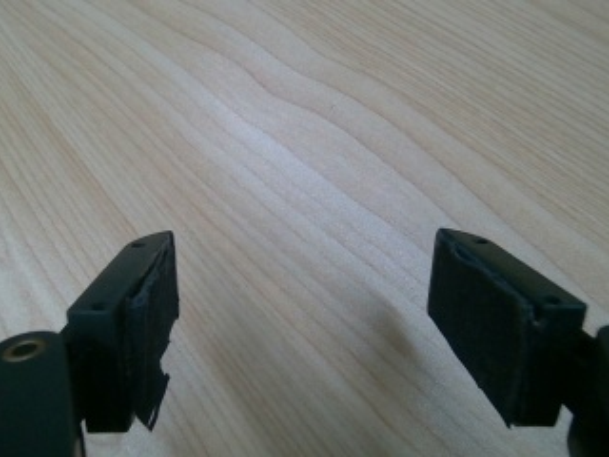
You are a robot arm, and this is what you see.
Which is the more distant of point (246, 256) and point (453, 90)?
point (453, 90)
How far off is point (12, 117) from whoever took this picture? Measure in centimeters. Round it. Say it as you would aloud.
fifteen centimetres
How far is point (134, 109) from where the picture was taken? Measure in centimeters. Round it. Say it as you would aloud.
fifteen centimetres
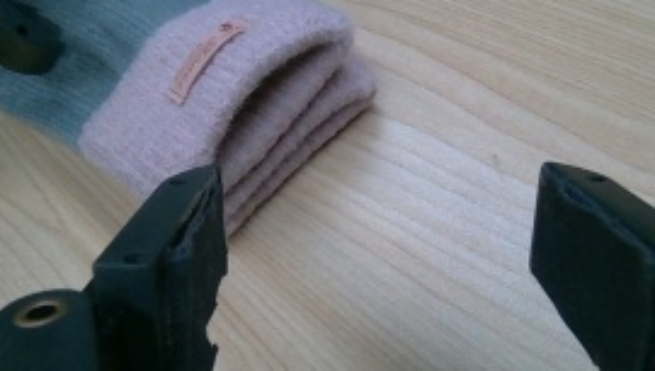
Which is the more distant of point (326, 90) and point (464, 1)?
point (464, 1)
How far off is point (447, 153) from whoever took this picture? Measure in centimeters. Round it. Say it as you would aloud.
seventeen centimetres
How far is point (277, 250) from where the picture was taken? Measure in centimeters. Round it. Say it as you would aloud.
sixteen centimetres
